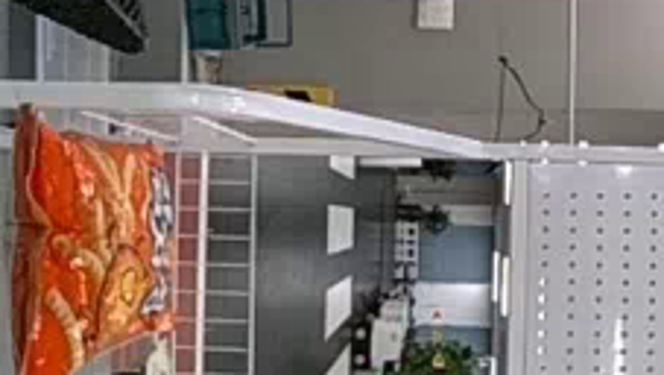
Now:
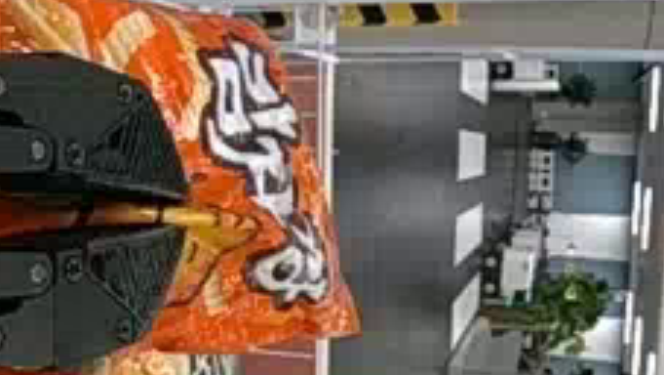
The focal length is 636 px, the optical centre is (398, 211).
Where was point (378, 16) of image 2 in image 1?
hidden
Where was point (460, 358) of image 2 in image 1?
out of view
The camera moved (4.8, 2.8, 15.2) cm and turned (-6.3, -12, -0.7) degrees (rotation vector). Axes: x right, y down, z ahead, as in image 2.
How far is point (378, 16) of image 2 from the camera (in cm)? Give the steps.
Match in image 1: hidden, so can't triangulate
Depth ~ 221.1 cm
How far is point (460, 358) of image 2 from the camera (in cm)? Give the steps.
Match in image 1: out of view, so can't triangulate
Depth ~ 721.8 cm
